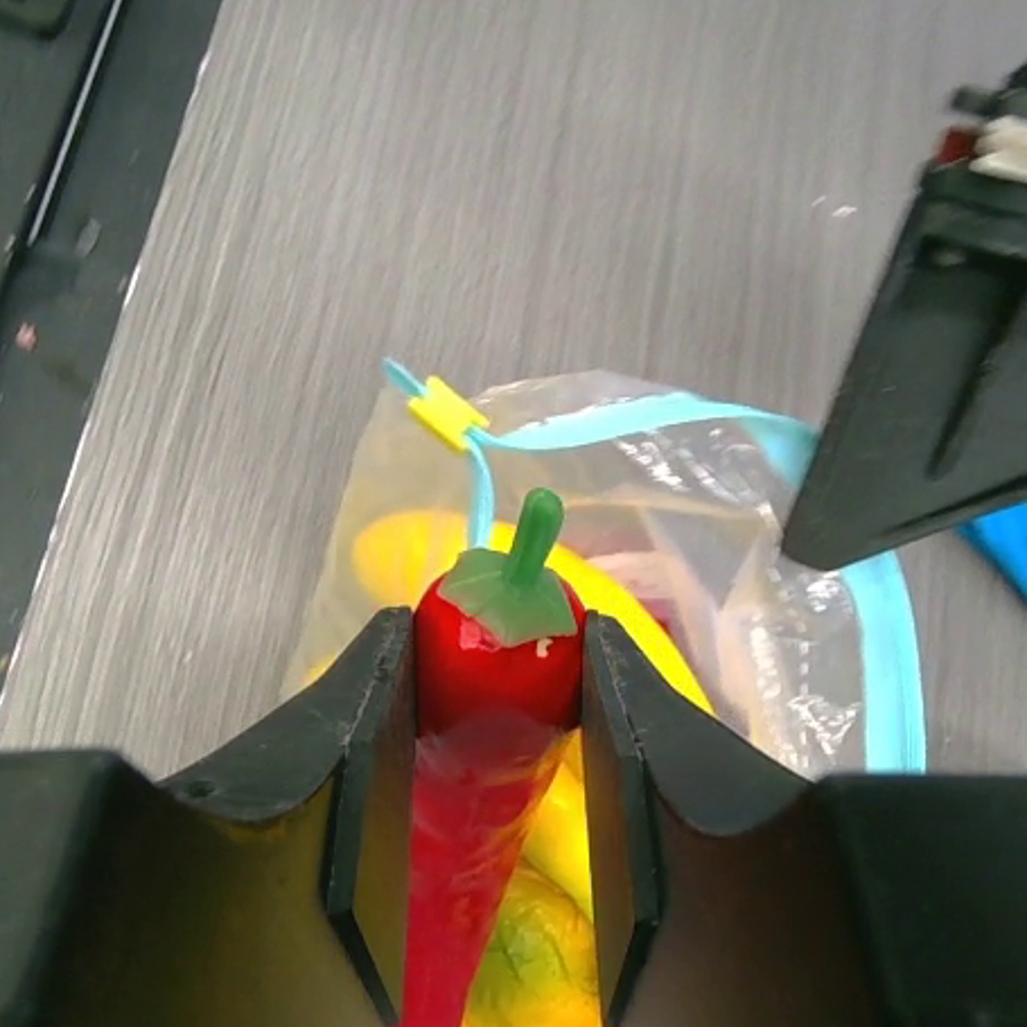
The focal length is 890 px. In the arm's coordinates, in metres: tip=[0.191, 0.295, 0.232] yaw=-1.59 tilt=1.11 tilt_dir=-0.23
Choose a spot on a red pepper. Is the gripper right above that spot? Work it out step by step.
Red pepper: at (499, 624)
Spot straight below the gripper: (503, 638)
Gap right in the image: about -0.006 m
Gap up in the image: about 0.001 m
Image right, in the arm's axes = (cos(yaw), sin(yaw)) = (cos(-1.59), sin(-1.59)) = (-0.019, -1.000)
Image up, in the arm's axes = (-sin(yaw), cos(yaw)) = (1.000, -0.019)
Move = gap right * image right + gap up * image up = -0.006 * (-0.019, -1.000) + 0.001 * (1.000, -0.019) = (0.001, 0.006) m
Target = tip + move = (0.191, 0.295) + (0.001, 0.006) = (0.192, 0.301) m
Distance to move = sqrt(0.001^2 + 0.006^2) = 0.006 m
Lined up (within 0.02 m)? 0.006 < 0.02, so yes
